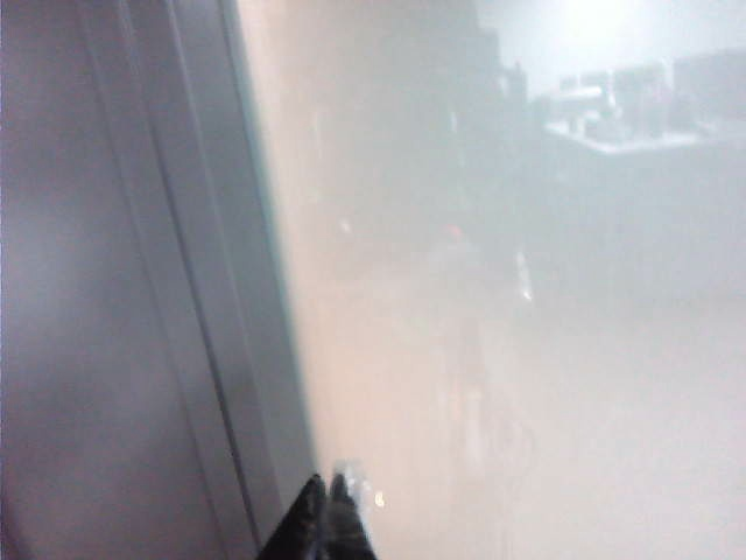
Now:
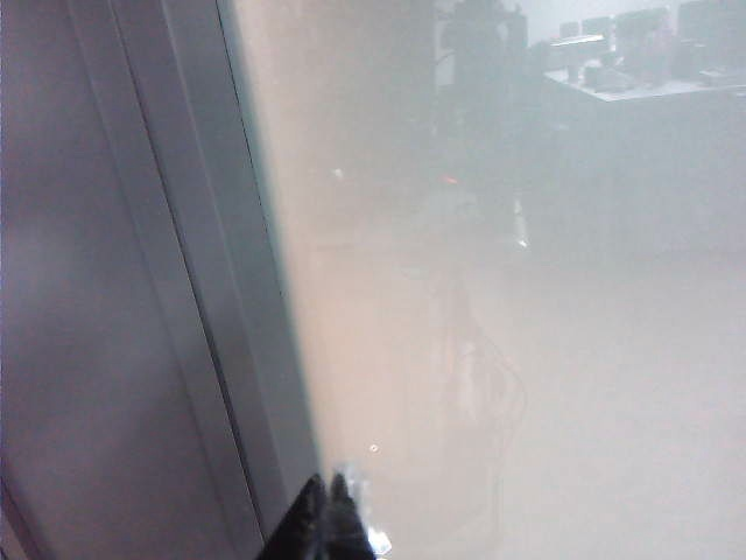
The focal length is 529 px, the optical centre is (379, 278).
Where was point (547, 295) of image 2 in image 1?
[554, 343]
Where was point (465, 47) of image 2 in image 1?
[467, 103]
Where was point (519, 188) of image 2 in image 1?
[523, 237]
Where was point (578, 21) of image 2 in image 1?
[577, 76]
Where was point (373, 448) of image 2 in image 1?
[380, 502]
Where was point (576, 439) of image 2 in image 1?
[589, 490]
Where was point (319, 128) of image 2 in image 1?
[325, 181]
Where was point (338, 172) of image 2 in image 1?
[344, 223]
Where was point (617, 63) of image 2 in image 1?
[615, 115]
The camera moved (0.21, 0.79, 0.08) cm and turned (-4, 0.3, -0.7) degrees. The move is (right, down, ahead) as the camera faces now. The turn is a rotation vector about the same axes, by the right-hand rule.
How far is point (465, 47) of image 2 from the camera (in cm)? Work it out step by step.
In image 1: (467, 103)
Lens distortion: small
With the camera's turn undone = (467, 103) rotated by (4, -0.3, 0.7) degrees = (469, 62)
Shift in y = 62 - 47 = 15 px
Pixels from centre = 62 - 278 = -216 px
Depth = (focal length · move down - pixels from centre · move ahead) / shift = (529 · 0.79 - (-216) · 0.08) / 15 = (417.91 - (-17.28)) / 15 = 435.19 / 15 = 29.0 cm
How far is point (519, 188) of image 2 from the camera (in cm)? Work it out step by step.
In image 1: (523, 237)
Lens distortion: small
With the camera's turn undone = (523, 237) rotated by (4, -0.3, 0.7) degrees = (522, 201)
Shift in y = 201 - 188 = 13 px
Pixels from centre = 201 - 278 = -77 px
Depth = (focal length · move down - pixels from centre · move ahead) / shift = (529 · 0.79 - (-77) · 0.08) / 13 = (417.91 - (-6.16)) / 13 = 424.07 / 13 = 32.6 cm
